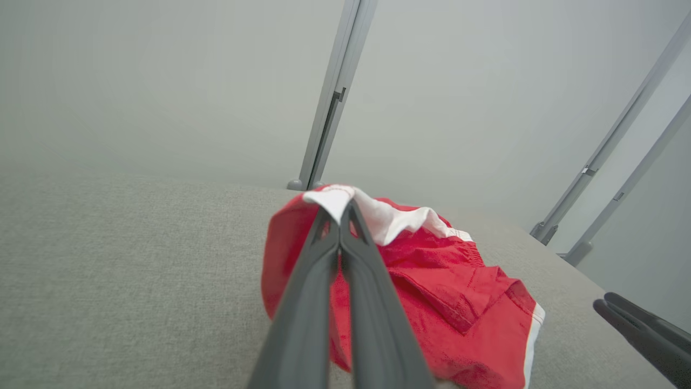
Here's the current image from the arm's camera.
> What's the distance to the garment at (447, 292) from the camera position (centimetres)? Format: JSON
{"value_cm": 20.8}
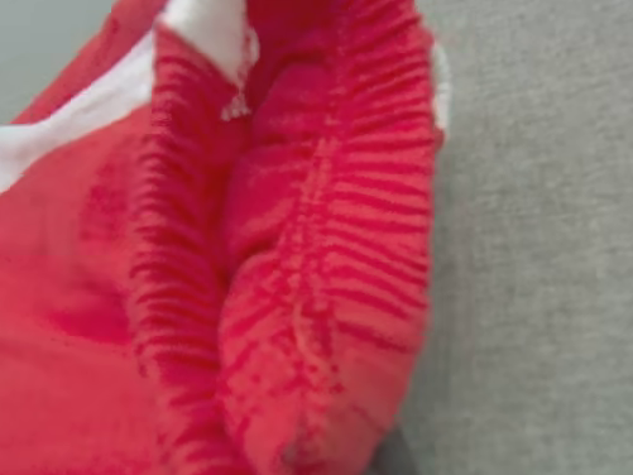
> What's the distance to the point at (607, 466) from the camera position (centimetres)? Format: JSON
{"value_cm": 8.4}
